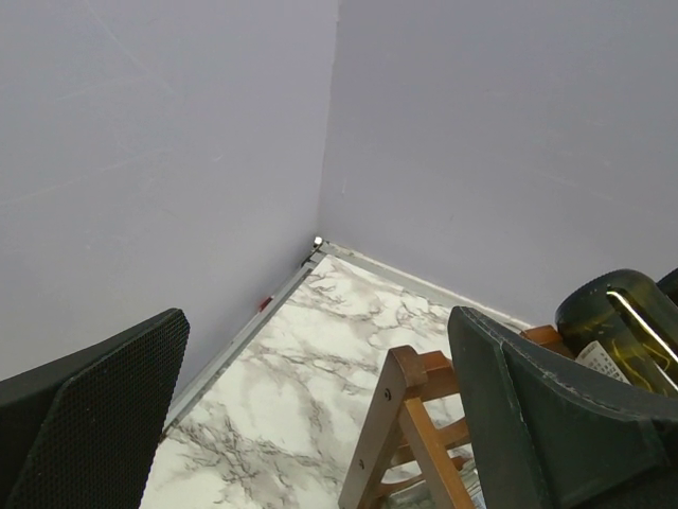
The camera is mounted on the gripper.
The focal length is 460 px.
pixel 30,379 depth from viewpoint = 0.09 m
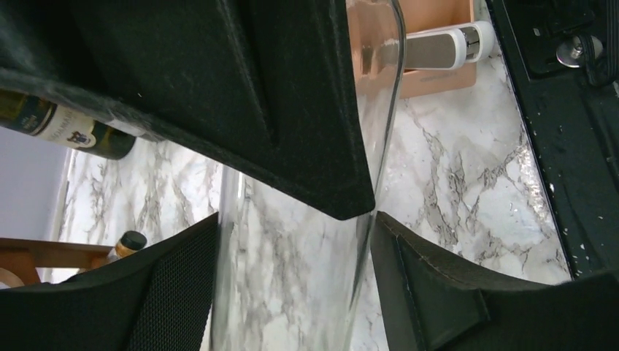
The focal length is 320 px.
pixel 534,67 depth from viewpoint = 0.27 m
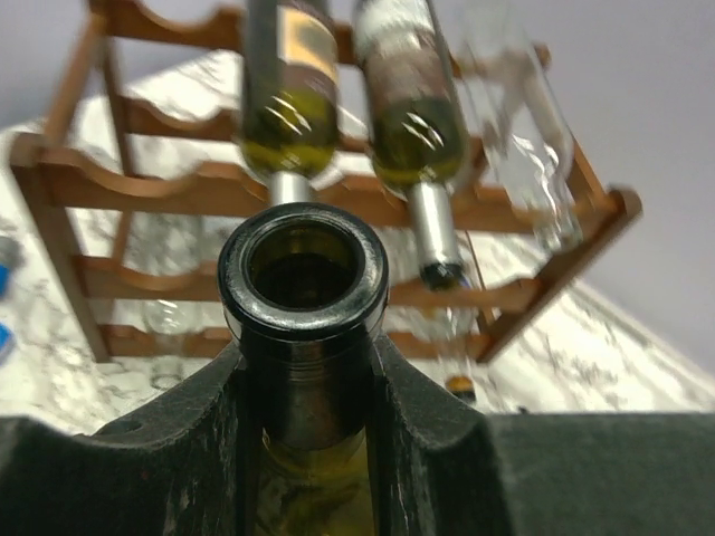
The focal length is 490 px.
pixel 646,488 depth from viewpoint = 0.03 m
